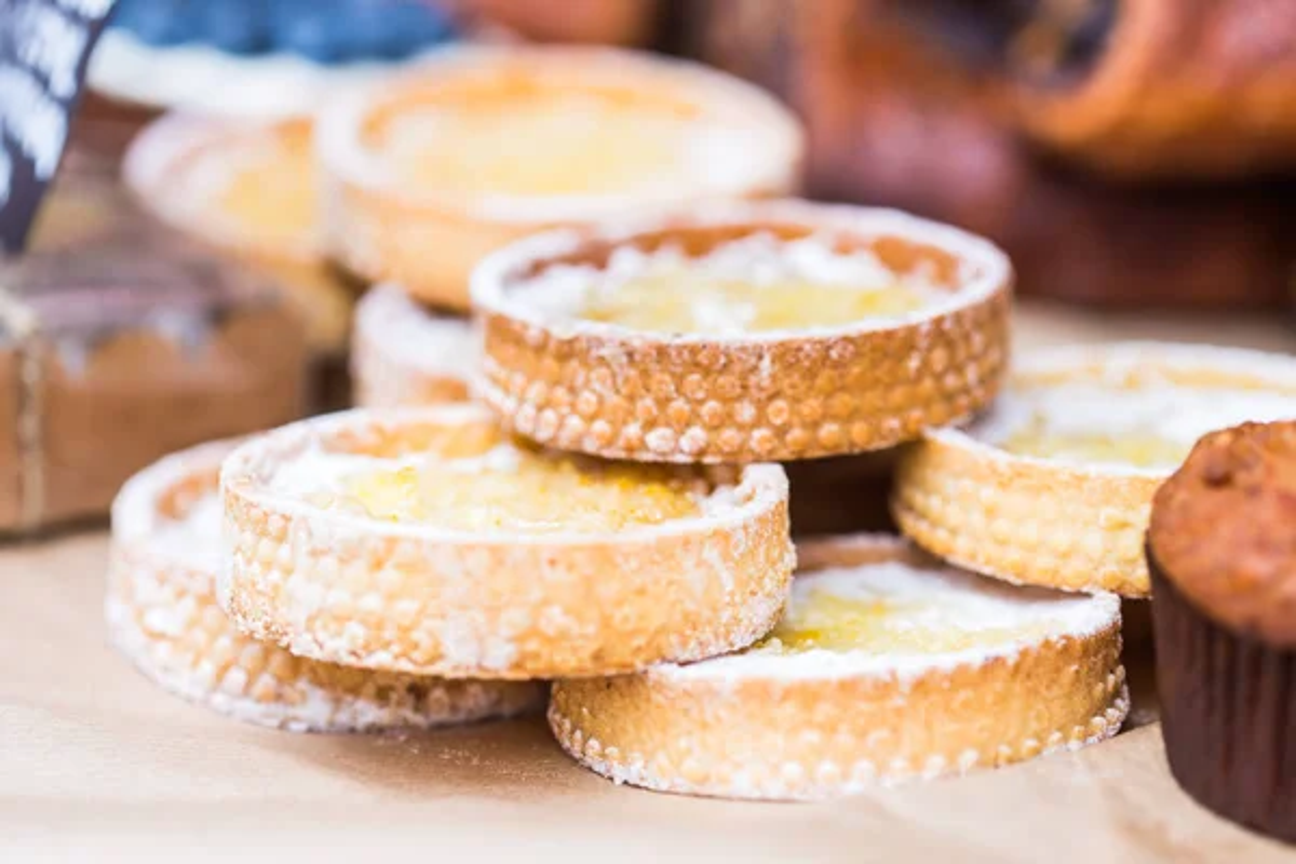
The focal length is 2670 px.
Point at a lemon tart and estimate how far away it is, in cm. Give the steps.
Position in the image: (495, 551)
Edge pixels: (227, 530), (789, 573)
Apparent span = √((789 − 227)² + (573 − 530)²) = 564 px
Real span ≈ 7.3 cm
Depth = focal length × real span ÷ apparent span = 2670 × 7.3 ÷ 564 = 34.6 cm
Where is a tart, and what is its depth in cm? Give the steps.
Position in the image: (860, 683)
Edge pixels: (558, 735), (1119, 644)
Apparent span = √((1119 − 558)² + (735 − 644)²) = 568 px
Real span ≈ 7.4 cm
Depth = focal length × real span ÷ apparent span = 2670 × 7.4 ÷ 568 = 34.8 cm
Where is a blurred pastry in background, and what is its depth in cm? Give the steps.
Position in the image: (534, 156)
Edge pixels: (327, 191), (785, 113)
Apparent span = √((785 − 327)² + (191 − 113)²) = 465 px
Real span ≈ 8.7 cm
Depth = focal length × real span ÷ apparent span = 2670 × 8.7 ÷ 465 = 50.0 cm
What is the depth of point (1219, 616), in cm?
31.9
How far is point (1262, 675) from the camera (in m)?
0.319
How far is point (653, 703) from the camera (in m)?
0.347
